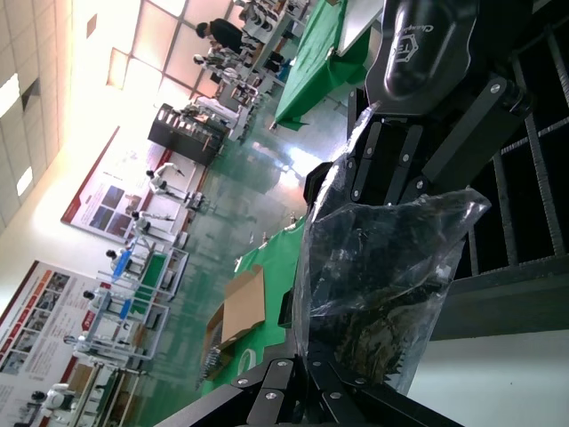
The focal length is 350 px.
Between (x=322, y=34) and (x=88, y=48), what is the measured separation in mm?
6266

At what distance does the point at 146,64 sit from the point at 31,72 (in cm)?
245.2

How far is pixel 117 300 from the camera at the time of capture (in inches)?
236.96

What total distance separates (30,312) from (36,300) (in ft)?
0.736

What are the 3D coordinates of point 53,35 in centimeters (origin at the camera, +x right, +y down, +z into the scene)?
(-347.5, -268.7, 524.9)

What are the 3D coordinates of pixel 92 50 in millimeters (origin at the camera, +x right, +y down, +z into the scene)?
(-3585, -3058, 6539)

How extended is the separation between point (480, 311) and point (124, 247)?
7.581 m

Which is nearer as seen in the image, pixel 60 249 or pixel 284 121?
pixel 284 121

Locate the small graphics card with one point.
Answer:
(378, 307)

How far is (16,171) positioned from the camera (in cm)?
584.1

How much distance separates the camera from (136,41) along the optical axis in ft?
22.337

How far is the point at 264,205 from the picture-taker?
3.810m

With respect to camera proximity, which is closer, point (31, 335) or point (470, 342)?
point (470, 342)

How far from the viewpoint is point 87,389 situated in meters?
5.275

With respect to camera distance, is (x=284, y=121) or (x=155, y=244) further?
(x=155, y=244)

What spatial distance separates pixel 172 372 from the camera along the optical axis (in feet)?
14.513

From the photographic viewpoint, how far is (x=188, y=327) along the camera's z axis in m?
4.582

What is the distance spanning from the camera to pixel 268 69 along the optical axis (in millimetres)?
4696
